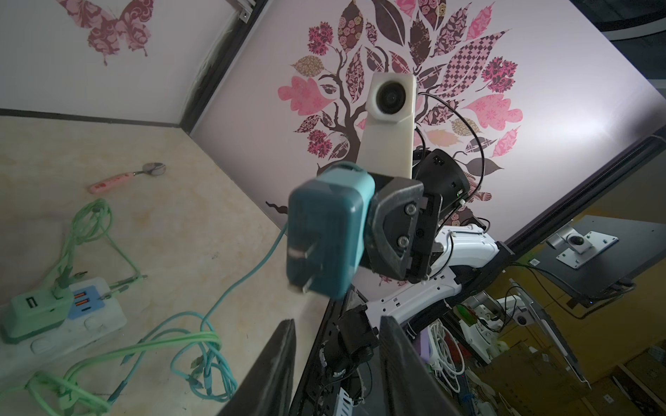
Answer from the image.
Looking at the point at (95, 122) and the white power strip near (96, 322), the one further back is the point at (95, 122).
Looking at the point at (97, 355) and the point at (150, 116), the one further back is the point at (150, 116).
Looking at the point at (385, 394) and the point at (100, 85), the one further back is the point at (100, 85).
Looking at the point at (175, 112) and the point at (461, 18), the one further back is the point at (175, 112).
